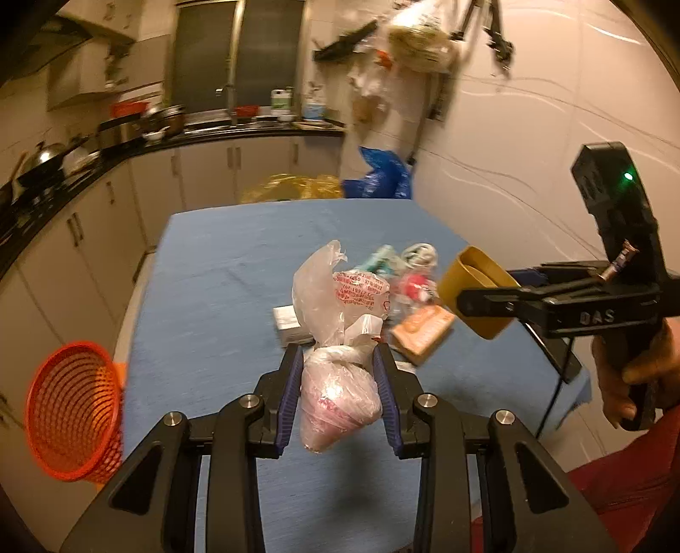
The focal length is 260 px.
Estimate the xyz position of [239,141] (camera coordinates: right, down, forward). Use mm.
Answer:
(-592, -846, 1320)

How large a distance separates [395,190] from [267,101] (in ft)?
4.978

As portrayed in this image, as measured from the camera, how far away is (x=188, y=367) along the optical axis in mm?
253

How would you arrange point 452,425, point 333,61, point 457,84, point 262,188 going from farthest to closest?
point 333,61, point 262,188, point 457,84, point 452,425

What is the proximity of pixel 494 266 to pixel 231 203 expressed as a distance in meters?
1.678

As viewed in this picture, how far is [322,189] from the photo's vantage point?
3.299ft

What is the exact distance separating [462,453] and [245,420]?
0.062 m

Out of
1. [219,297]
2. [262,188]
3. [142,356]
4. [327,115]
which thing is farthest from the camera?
[327,115]

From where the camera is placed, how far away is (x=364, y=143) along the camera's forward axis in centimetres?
127.3

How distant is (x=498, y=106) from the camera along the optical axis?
0.501 m

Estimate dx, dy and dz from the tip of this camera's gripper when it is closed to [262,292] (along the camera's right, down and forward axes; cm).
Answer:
(-11.2, -2.2, 23.9)

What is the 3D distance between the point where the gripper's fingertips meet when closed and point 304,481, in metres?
0.154

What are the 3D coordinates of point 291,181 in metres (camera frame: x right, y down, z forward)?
(-0.212, -0.453, 1.092)

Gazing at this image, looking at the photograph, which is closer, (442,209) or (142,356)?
(142,356)

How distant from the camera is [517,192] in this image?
1.798 ft

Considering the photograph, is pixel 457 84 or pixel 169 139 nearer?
pixel 457 84

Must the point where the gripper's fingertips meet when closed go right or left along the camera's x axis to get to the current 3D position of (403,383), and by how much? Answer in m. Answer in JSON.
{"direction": "right", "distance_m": 0.024}

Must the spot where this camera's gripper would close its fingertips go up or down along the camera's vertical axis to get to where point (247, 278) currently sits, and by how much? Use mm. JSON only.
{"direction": "up", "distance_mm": 42}

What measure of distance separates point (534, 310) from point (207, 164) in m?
1.685

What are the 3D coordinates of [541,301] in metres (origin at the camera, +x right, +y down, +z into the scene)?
(0.112, 0.010, 0.113)

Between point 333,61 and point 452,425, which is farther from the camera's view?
point 333,61

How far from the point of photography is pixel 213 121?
1.545 metres

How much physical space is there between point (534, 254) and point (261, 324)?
2.146ft

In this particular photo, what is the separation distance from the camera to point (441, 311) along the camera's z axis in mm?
350

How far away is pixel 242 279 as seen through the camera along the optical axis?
1.266ft

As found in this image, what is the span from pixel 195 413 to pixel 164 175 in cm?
160.5

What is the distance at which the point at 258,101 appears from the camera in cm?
164.0
